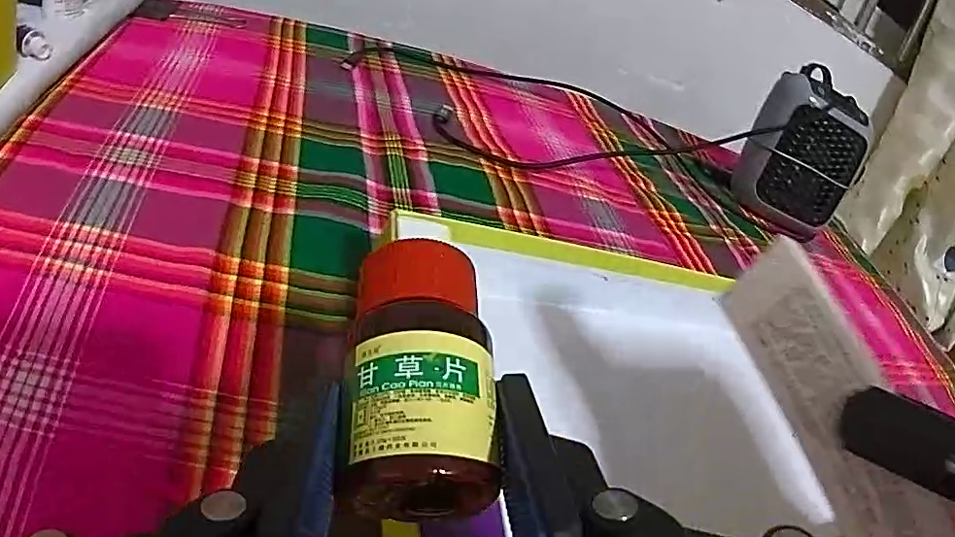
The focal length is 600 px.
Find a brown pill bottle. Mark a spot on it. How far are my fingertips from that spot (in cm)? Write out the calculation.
Where the fingertips would meet: at (416, 390), depth ≈ 13.1 cm
Brown pill bottle: at (422, 458), depth ≈ 9.6 cm
Forward = object depth - fingertip depth = 9.6 - 13.1 = -3.5 cm
Right of the fingertips ≈ 0.1 cm
Down from the fingertips ≈ 0.3 cm
Total distance = √(forward² + right² + down²) = √((-3.5)² + 0.1² + 0.3²) = 3.5 cm
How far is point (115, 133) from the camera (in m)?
0.281
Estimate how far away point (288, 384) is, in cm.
20.0
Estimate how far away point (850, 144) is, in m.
0.422
